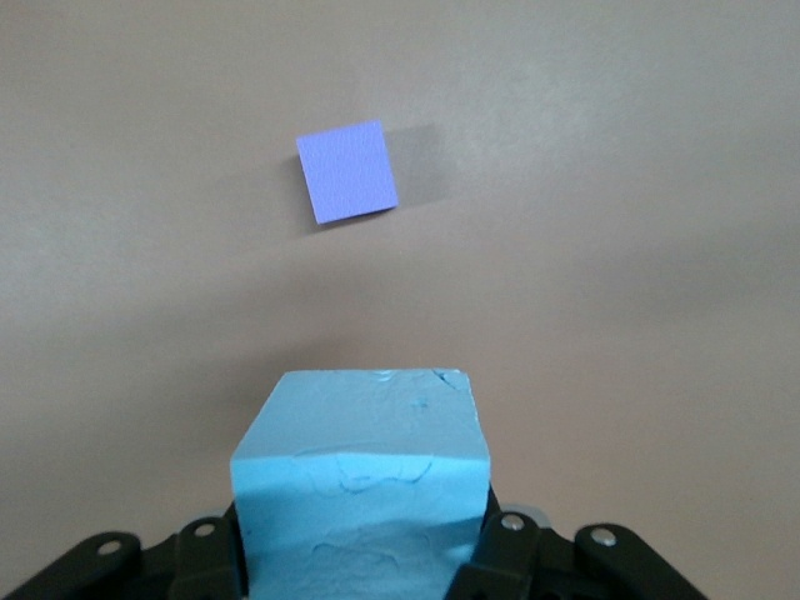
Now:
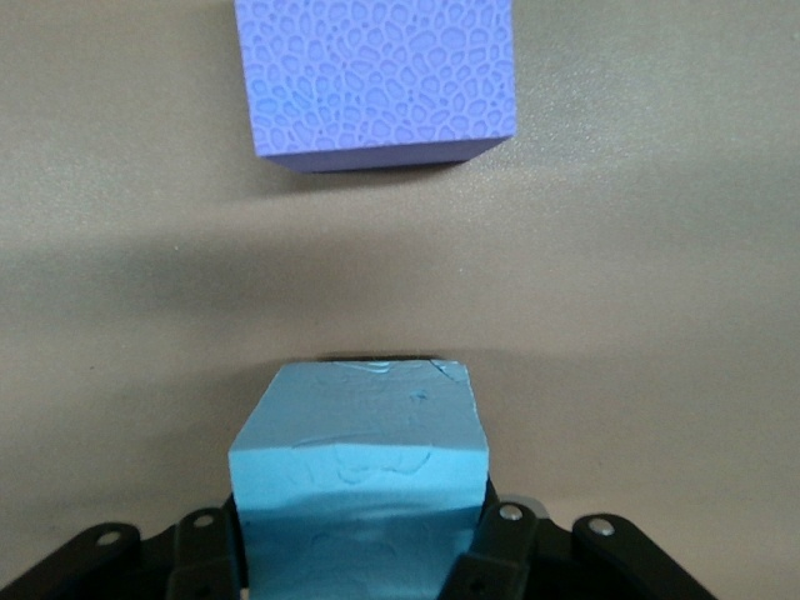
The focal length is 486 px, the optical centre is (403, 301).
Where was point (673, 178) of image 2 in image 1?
[483, 197]
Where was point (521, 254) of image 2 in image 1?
[425, 238]
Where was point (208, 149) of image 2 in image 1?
[290, 214]
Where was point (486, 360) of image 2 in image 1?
[418, 285]
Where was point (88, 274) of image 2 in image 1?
[248, 271]
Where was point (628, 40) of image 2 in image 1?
[453, 145]
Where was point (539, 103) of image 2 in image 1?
[421, 176]
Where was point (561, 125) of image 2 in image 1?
[432, 183]
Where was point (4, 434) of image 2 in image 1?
[219, 344]
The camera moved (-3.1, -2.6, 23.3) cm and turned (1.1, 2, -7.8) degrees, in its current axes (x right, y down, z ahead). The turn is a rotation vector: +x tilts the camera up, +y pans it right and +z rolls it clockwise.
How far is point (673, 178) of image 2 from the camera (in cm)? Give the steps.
Match in image 1: (483, 197)
Lens distortion: small
With the camera's turn undone = (483, 197) rotated by (-1.1, -2, 7.8) degrees = (478, 218)
Disparity in x = 478 - 673 = -195 px
Pixels from centre = 478 - 403 = 75 px
Depth = (focal length · move right - pixels from centre · move ahead) / disparity = (486 · (-3.1) - 75 · 23.3) / (-195) = (-1506.6 - 1747.5) / (-195) = -3254.1 / (-195) = 16.7 cm
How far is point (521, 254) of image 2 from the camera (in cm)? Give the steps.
Match in image 1: (425, 238)
Lens distortion: small
With the camera's turn undone = (425, 238) rotated by (-1.1, -2, 7.8) degrees = (416, 250)
Disparity in x = 416 - 521 = -105 px
Pixels from centre = 416 - 403 = 13 px
Depth = (focal length · move right - pixels from centre · move ahead) / disparity = (486 · (-3.1) - 13 · 23.3) / (-105) = (-1506.6 - 302.9) / (-105) = -1809.5 / (-105) = 17.2 cm
